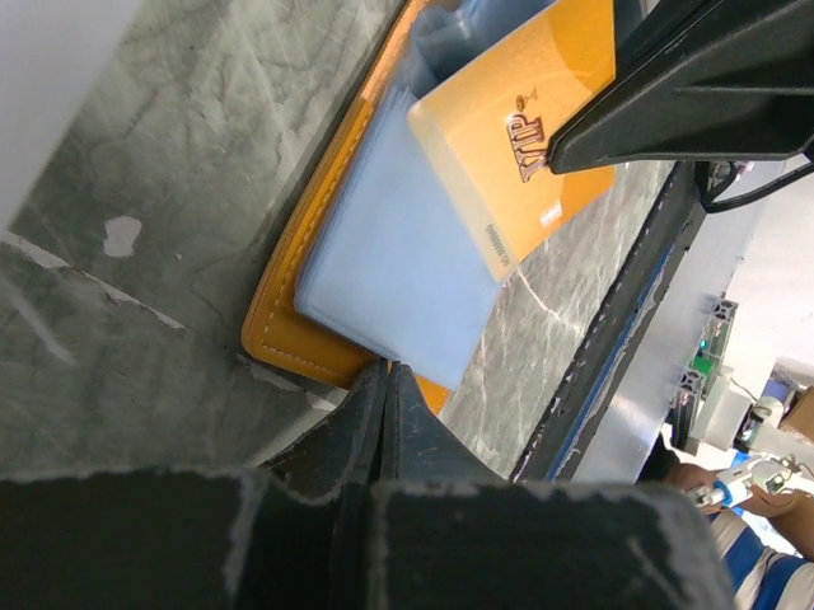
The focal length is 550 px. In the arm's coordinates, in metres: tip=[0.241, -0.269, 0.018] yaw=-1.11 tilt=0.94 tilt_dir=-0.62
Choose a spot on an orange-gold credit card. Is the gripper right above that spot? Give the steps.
Orange-gold credit card: at (485, 121)
Spot straight below the gripper: (364, 359)
Error right in the image ≈ 0.027 m
Error up in the image ≈ 0.063 m
Image right, in the arm's axes = (cos(yaw), sin(yaw)) = (cos(-1.11), sin(-1.11)) = (0.445, -0.896)
Image up, in the arm's axes = (-sin(yaw), cos(yaw)) = (0.896, 0.445)
Move = error right × image right + error up × image up = 0.027 × (0.445, -0.896) + 0.063 × (0.896, 0.445) = (0.068, 0.004) m
New position = tip + move = (0.241, -0.269) + (0.068, 0.004) = (0.309, -0.265) m
Distance to move = √(0.068² + 0.004²) = 0.068 m
Lined up (within 0.02 m)? 0.068 ≥ 0.02, so no
